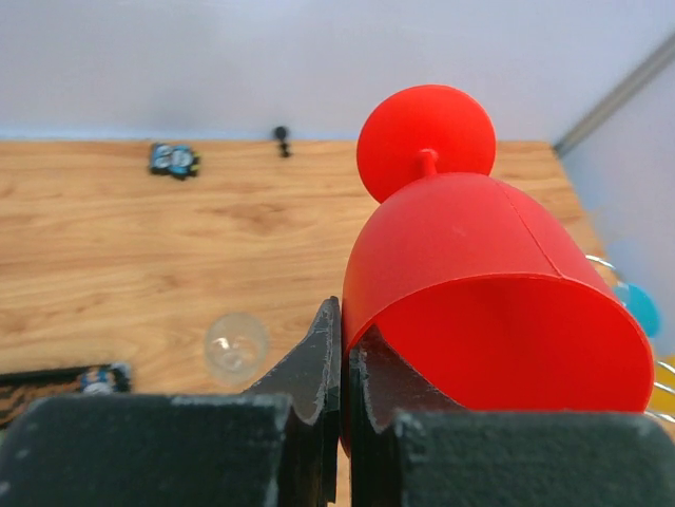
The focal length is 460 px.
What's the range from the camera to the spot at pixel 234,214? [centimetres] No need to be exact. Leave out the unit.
71
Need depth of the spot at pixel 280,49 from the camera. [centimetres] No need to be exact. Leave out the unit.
64
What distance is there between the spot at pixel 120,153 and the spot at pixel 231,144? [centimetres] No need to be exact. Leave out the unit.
17
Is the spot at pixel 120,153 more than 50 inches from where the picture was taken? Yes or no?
No.
